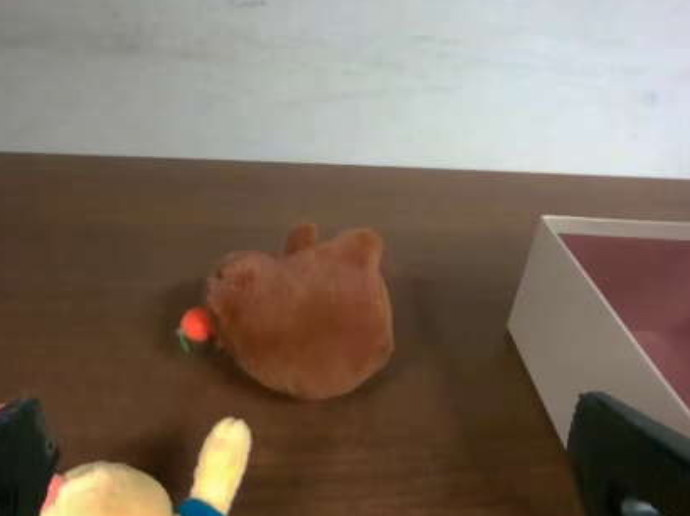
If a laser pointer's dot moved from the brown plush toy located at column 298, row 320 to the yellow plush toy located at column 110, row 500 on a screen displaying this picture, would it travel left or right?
left
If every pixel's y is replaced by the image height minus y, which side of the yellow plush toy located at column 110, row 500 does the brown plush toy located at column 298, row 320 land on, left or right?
right
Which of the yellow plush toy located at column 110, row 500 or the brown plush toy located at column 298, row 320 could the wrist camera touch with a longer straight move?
the brown plush toy
